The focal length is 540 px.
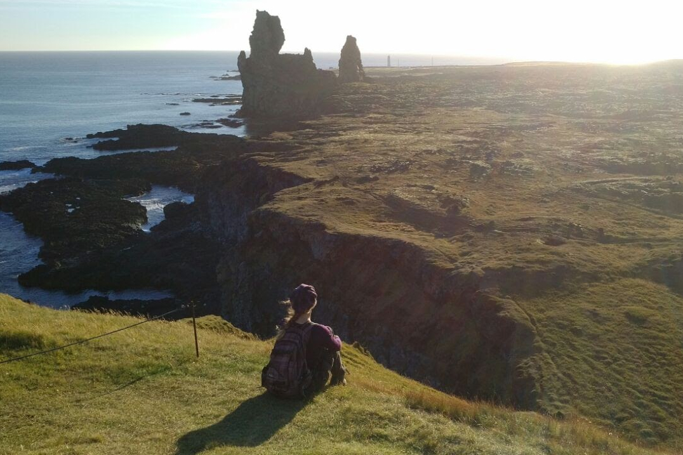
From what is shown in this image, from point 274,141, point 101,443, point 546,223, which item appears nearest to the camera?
point 101,443

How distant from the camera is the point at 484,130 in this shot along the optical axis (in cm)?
5922

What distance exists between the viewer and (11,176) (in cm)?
6944

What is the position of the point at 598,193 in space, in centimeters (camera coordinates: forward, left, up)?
(3447, -1636, 214)

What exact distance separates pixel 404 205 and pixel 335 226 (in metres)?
5.27

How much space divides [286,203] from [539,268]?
16.2 meters

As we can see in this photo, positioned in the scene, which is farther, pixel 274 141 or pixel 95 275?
pixel 274 141

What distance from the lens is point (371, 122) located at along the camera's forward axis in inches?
2721

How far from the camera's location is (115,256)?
43562mm

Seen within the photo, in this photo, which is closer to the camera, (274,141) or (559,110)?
(274,141)

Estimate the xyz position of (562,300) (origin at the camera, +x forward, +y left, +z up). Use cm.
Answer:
(2070, -847, -279)

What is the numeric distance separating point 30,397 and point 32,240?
1701 inches

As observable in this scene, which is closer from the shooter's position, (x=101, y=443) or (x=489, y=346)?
(x=101, y=443)

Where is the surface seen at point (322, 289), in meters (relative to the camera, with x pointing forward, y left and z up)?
(27.55, 0.99, -3.14)

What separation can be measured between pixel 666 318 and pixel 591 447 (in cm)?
1136

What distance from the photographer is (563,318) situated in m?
19.5

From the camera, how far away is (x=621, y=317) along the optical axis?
19.4 m

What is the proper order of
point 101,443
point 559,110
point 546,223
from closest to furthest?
1. point 101,443
2. point 546,223
3. point 559,110

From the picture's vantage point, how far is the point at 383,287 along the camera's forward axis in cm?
2522

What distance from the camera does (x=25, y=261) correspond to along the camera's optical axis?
144ft

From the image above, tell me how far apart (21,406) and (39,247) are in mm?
40947

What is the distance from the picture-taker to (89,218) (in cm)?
5088

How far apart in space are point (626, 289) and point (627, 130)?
1739 inches
